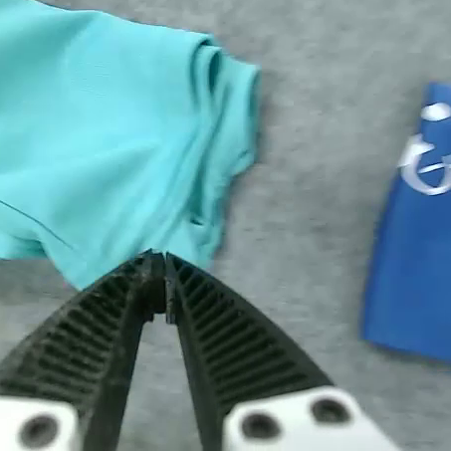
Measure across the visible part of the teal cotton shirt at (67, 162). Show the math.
Actual size ≈ 13.4 cm
Endpoints: (45, 256), (104, 13)
Apparent size = √((104 - 45)² + (256 - 13)²) = 250 px
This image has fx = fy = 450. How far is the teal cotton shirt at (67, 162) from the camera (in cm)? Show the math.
Depth = focal length · actual size / apparent size = 450 · 13.4 / 250 = 24.1 cm
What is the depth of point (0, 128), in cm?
24.2
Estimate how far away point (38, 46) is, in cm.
24.1
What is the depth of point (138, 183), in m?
0.249
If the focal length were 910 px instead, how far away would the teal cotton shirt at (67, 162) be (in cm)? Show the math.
Depth = focal length · actual size / apparent size = 910 · 13.4 / 250 = 48.8 cm
